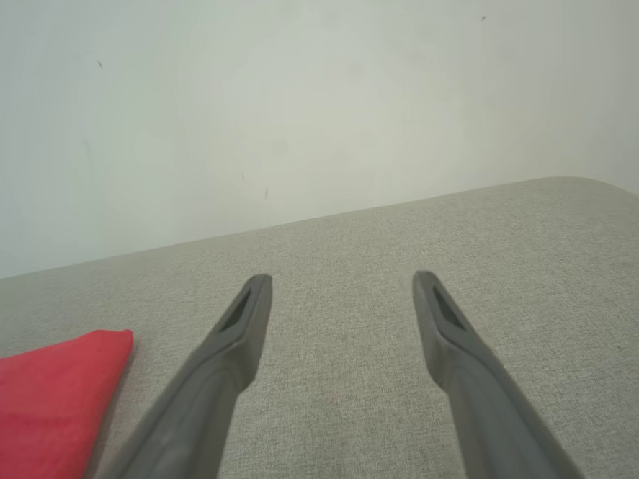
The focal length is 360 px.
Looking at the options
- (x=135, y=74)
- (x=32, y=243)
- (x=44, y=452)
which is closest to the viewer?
(x=44, y=452)

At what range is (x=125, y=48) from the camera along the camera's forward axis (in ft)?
1.849

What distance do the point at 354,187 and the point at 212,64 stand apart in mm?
279

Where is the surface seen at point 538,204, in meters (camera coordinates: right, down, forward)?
(0.240, -0.039, 0.370)

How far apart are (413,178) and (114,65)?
0.487m

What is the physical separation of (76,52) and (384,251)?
55.5 cm

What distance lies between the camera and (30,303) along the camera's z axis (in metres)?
0.402

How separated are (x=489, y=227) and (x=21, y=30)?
2.299 feet

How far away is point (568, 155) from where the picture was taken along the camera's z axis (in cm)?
56.6

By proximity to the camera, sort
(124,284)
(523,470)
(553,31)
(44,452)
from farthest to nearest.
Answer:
(553,31) → (124,284) → (44,452) → (523,470)

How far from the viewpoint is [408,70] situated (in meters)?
0.542

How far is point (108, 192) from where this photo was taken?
25.58 inches

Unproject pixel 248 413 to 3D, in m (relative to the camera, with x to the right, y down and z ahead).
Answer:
(-0.041, 0.103, 0.206)

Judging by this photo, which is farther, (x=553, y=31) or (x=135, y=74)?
(x=135, y=74)

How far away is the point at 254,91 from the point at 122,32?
7.77 inches

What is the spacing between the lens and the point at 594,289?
0.763 ft

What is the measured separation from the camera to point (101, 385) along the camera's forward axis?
235 millimetres

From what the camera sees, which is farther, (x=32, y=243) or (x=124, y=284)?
(x=32, y=243)

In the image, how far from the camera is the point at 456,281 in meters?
0.272

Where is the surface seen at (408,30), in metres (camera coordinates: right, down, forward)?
(0.130, -0.298, 0.523)

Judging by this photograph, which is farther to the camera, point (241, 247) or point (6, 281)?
point (6, 281)

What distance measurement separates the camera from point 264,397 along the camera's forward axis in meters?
0.214

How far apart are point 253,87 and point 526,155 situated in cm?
45.1
